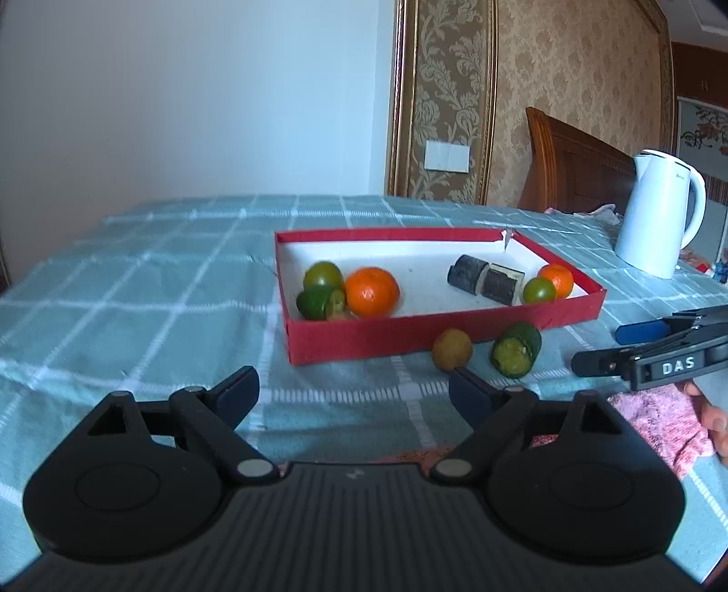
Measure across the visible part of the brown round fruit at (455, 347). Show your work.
True size ≈ 2.8 cm
Endpoints: (431, 356), (472, 342)
Apparent size = √((472 - 431)² + (356 - 342)²) = 43 px
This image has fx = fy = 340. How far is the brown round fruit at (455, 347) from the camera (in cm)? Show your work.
Distance from the camera = focal length · true size / apparent size = 340 · 2.8 / 43 = 22.1 cm
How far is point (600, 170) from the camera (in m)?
1.27
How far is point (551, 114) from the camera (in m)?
1.14
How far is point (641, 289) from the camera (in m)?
0.38
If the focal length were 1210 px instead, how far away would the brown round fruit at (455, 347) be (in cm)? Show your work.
Distance from the camera = focal length · true size / apparent size = 1210 · 2.8 / 43 = 78.8 cm
